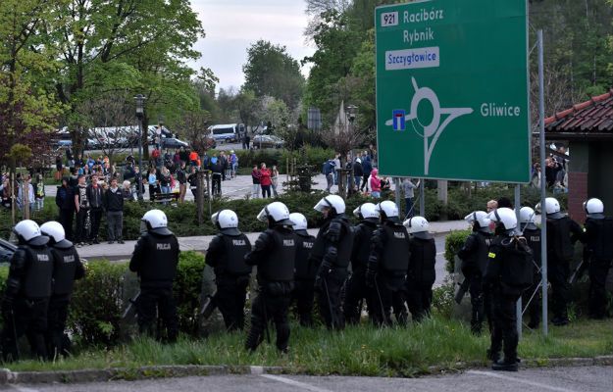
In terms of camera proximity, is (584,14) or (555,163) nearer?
(555,163)

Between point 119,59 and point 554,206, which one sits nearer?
point 554,206

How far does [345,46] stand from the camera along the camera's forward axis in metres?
75.8

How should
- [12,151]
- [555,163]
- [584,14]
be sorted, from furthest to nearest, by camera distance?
[584,14] > [555,163] > [12,151]

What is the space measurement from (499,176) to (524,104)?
3.25 ft

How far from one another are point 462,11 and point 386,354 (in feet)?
17.1

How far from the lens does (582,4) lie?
73125mm

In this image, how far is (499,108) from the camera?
13844 mm

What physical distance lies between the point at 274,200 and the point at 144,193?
9.66 meters

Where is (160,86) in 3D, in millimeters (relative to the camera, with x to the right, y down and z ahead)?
(-6165, -4613, 45750)

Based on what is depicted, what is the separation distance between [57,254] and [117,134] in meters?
35.3

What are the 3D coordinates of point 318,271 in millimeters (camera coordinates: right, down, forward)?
(142, 919, 13109)

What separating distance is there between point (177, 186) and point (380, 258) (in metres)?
27.4

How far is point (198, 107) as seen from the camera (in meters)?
49.1

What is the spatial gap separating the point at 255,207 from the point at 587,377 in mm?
20090

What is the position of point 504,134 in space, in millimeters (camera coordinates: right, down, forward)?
(2515, -778, 13766)

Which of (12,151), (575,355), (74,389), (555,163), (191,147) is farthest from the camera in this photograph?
(191,147)

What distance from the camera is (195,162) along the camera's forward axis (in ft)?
136

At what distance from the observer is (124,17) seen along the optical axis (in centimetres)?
4425

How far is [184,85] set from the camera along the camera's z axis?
48062 mm

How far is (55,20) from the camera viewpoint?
33.3m

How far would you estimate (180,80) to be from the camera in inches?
1901

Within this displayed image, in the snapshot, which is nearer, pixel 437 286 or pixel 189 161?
pixel 437 286
